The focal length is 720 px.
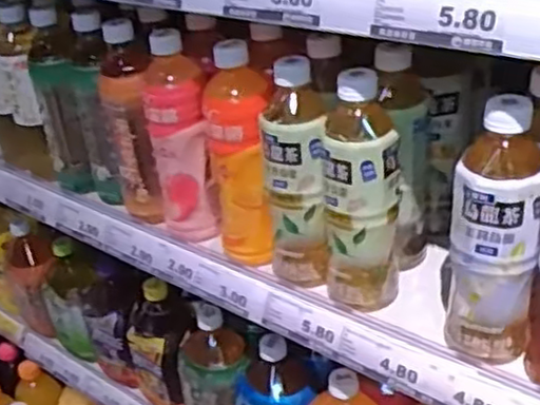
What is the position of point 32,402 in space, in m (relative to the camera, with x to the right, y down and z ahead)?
(-0.427, 0.358, 1.267)

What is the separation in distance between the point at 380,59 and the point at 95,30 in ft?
0.985

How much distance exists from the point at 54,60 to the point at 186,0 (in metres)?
0.262

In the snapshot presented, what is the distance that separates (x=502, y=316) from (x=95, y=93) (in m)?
0.465

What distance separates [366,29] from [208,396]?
528 mm

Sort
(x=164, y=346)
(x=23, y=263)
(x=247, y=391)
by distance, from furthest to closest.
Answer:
(x=23, y=263) > (x=164, y=346) > (x=247, y=391)

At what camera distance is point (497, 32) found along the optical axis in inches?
17.25

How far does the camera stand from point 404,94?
0.601 m

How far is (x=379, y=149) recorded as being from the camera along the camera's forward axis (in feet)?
1.858

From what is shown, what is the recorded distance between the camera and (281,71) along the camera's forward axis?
591 mm

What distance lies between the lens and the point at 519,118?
0.486m

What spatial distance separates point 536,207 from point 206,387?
0.486 m

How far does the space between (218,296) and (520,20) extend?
1.365ft

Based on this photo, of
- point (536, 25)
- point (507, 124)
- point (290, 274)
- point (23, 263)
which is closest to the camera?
point (536, 25)

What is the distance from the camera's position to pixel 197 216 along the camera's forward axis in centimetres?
75.2

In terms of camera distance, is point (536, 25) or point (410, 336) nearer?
point (536, 25)

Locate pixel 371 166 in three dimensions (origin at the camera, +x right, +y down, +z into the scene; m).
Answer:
(0.079, -0.028, 0.569)

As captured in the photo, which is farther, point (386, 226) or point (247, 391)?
point (247, 391)

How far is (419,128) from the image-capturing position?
2.026ft

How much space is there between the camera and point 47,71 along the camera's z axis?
785 mm

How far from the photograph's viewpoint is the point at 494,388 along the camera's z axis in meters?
0.565

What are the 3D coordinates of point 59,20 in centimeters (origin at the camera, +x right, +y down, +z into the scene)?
(-22.8, -19.7, 78.4)

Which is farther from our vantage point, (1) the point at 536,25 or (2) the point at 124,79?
(2) the point at 124,79
